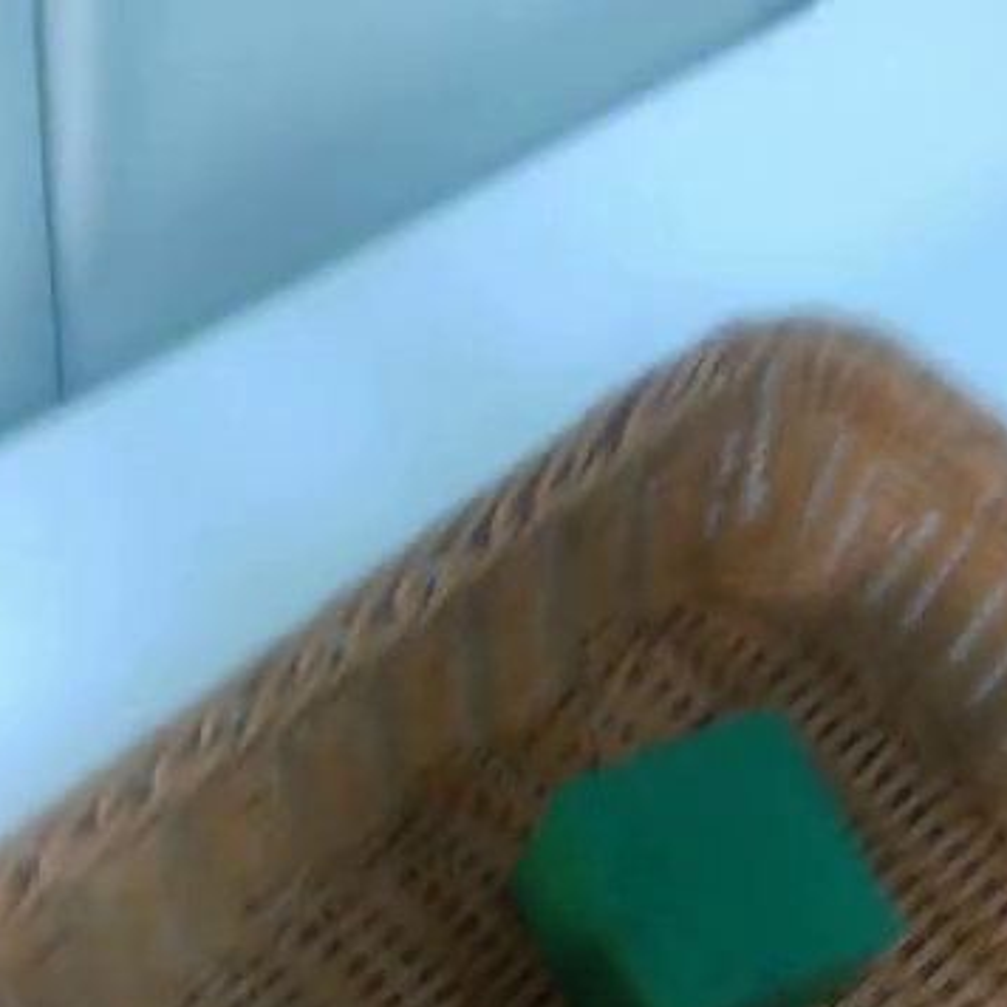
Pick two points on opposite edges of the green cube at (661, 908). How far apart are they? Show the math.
True size ~ 6.3 cm
Endpoints: (549, 962), (843, 823)
Size in the image = sqrt((843 - 549)**2 + (962 - 823)**2) = 325 px
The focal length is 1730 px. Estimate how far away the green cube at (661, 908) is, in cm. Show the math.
Distance = focal length * true size / size in the image = 1730 * 6.3 / 325 = 33.5 cm
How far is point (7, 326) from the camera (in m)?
0.43
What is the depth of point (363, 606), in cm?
33.0
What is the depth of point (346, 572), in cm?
40.9
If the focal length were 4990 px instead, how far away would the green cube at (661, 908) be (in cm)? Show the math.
Distance = focal length * true size / size in the image = 4990 * 6.3 / 325 = 96.7 cm
